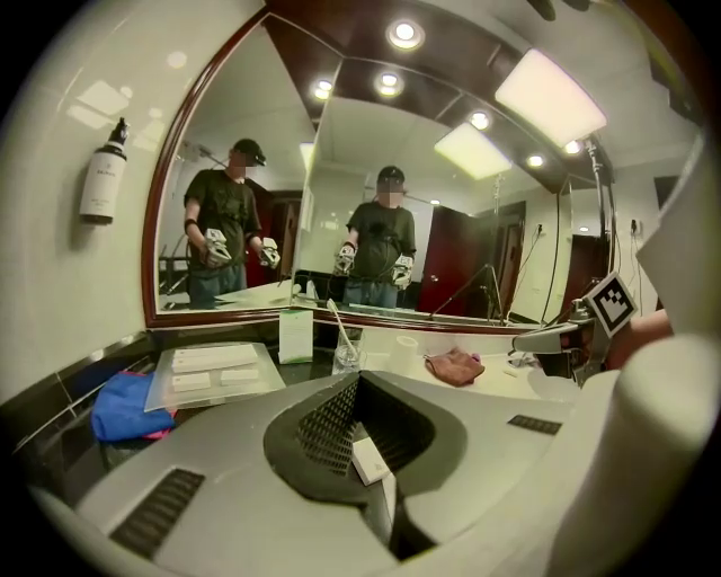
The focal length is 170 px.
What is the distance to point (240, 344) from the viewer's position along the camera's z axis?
381 millimetres

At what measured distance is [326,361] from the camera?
0.473 meters

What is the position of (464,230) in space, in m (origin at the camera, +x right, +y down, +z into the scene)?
(1.357, -0.688, 1.864)

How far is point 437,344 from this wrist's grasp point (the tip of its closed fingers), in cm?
56.8

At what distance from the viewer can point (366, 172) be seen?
1.779 metres

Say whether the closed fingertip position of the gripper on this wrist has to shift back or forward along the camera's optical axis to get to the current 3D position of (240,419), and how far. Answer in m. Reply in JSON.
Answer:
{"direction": "back", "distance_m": 0.062}

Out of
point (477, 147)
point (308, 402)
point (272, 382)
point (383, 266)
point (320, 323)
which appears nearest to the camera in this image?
point (308, 402)

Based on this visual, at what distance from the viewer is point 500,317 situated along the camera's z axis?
0.733 metres

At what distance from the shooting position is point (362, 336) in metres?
0.540

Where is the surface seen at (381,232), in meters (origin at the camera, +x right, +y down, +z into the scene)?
(0.177, -0.373, 1.164)

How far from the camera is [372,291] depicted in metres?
1.205

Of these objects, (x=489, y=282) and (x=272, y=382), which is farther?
(x=489, y=282)

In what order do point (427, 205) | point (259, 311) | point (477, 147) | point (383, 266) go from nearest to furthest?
point (259, 311) < point (477, 147) < point (383, 266) < point (427, 205)

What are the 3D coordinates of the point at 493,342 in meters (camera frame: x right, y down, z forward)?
(0.599, 0.248, 0.600)

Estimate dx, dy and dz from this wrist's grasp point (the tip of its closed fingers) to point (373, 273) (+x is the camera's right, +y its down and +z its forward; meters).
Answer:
(0.113, -0.138, 1.083)

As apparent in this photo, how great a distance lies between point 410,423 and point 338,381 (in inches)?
1.85

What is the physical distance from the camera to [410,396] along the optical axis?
0.072 metres

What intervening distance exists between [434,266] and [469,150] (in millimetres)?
1323

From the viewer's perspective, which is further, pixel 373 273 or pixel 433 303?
pixel 433 303

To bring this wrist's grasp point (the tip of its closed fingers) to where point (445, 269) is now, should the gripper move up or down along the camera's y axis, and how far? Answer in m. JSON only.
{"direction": "up", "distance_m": 0.238}

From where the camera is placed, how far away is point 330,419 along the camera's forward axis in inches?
2.78

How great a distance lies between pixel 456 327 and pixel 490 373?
8.46 inches

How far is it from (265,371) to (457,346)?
0.648m

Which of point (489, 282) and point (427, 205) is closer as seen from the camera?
point (489, 282)

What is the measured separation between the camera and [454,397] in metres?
0.065

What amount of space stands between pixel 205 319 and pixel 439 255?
2.098 meters

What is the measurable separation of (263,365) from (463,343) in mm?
679
